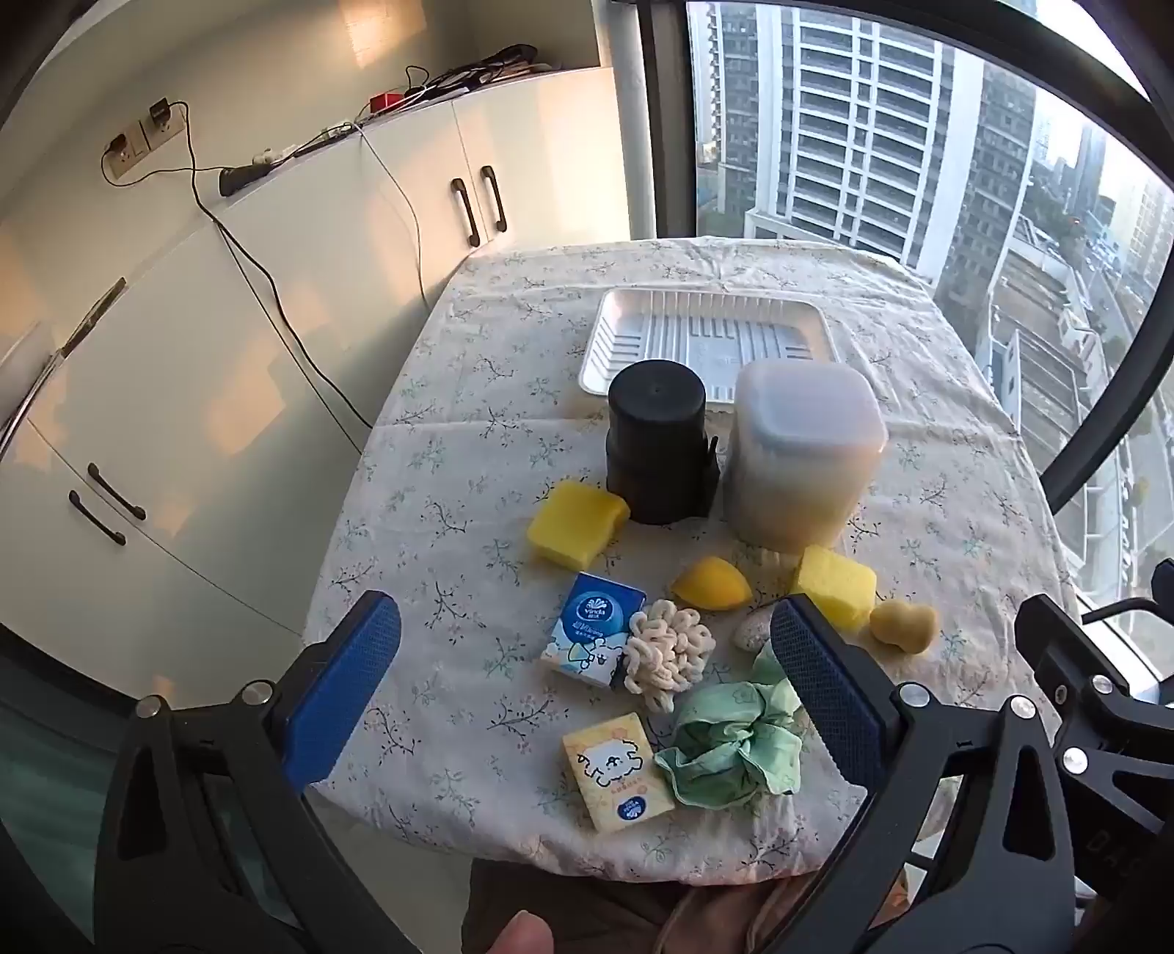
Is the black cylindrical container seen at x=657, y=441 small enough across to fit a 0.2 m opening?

Yes

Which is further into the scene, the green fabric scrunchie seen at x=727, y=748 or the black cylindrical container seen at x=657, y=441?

I'd go with the black cylindrical container.

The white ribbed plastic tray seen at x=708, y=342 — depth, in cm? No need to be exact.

Approximately 50 cm.

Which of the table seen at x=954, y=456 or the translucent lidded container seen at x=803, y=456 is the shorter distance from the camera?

It looks like the translucent lidded container is nearer.

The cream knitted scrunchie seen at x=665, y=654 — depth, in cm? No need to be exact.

Roughly 28 cm from the viewpoint.

